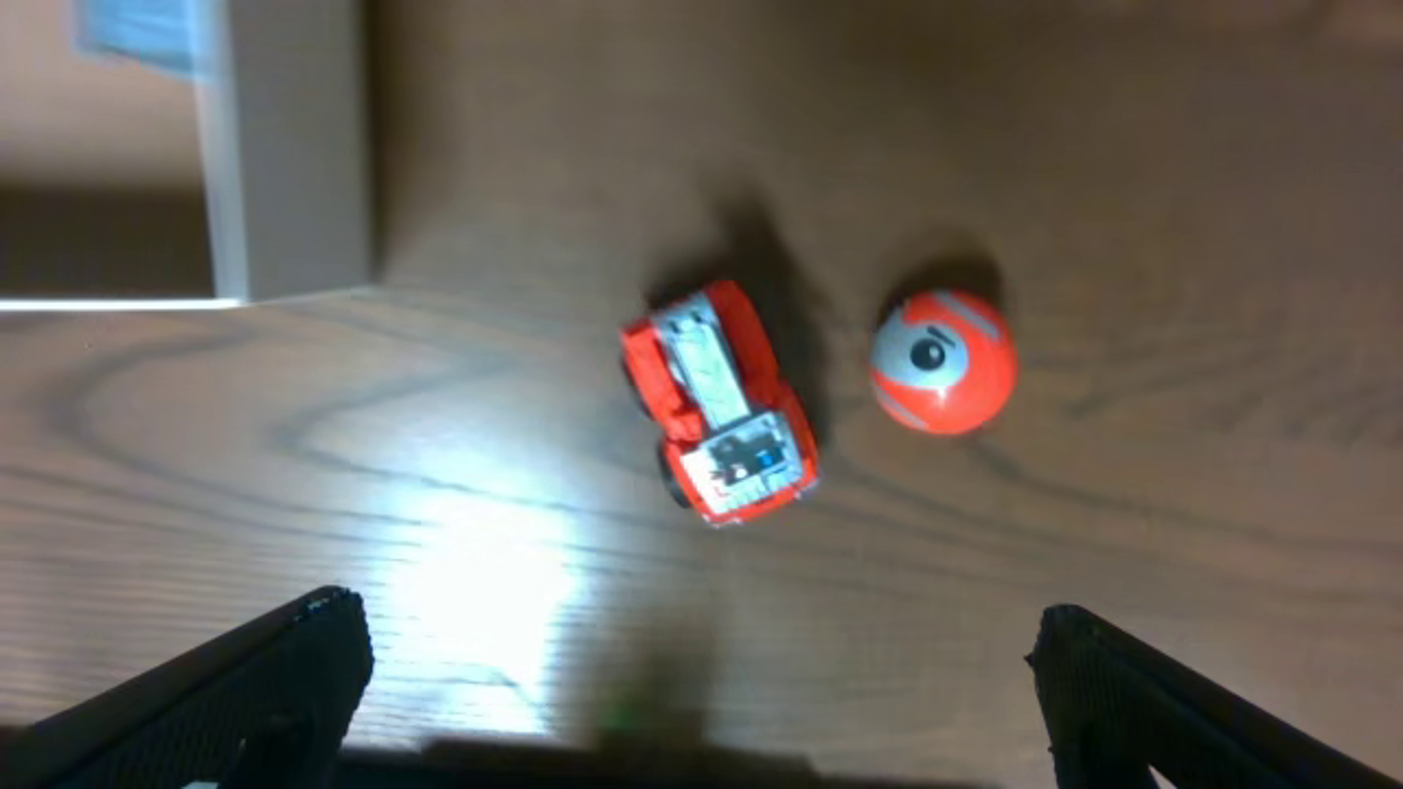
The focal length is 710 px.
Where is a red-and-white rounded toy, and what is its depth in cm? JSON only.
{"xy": [943, 373], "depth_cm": 26.8}
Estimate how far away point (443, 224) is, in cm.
30.5
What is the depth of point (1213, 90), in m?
0.310
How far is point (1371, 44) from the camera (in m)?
0.310
